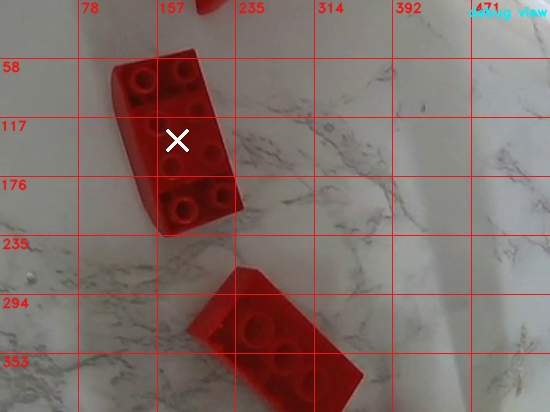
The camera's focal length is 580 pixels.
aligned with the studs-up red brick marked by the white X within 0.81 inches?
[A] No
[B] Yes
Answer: A
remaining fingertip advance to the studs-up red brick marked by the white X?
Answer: 4 inches
